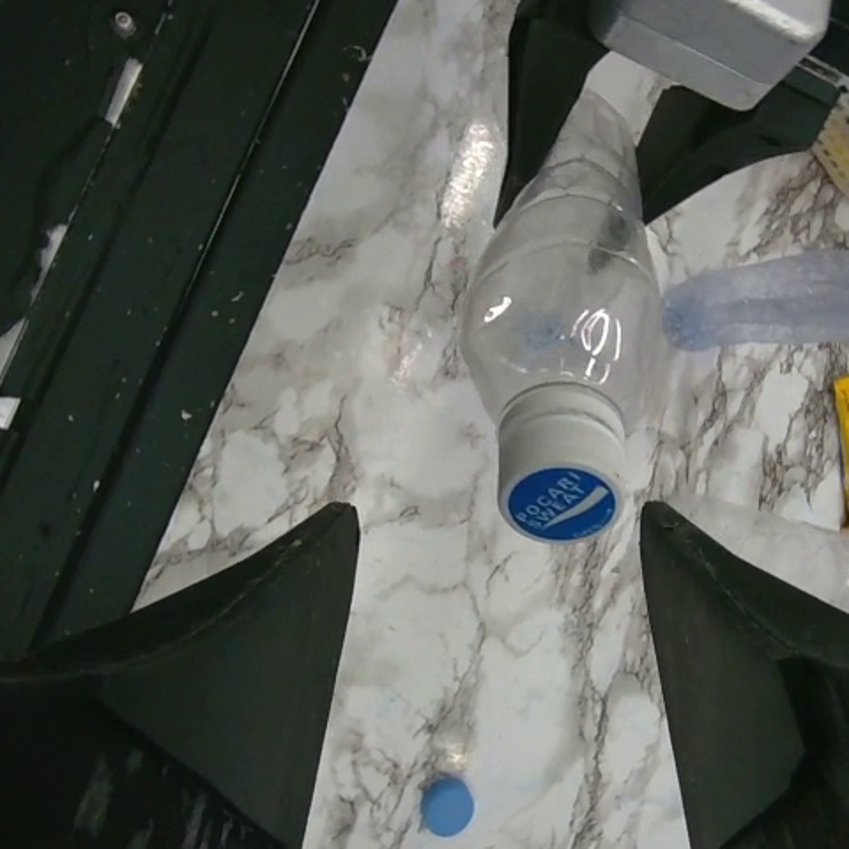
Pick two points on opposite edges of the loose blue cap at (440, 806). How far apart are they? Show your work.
Real size ≈ 3.4 cm
Opposite edges: (421, 806), (474, 806)
Apparent size = 474 - 421 = 53 px
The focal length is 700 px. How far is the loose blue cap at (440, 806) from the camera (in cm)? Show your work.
Depth = focal length * real size / apparent size = 700 * 3.4 / 53 = 44.9 cm
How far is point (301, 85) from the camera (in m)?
0.39
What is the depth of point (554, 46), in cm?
19.0
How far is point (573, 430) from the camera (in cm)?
16.4
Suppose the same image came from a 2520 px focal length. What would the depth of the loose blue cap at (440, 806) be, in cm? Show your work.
Depth = focal length * real size / apparent size = 2520 * 3.4 / 53 = 161.7 cm
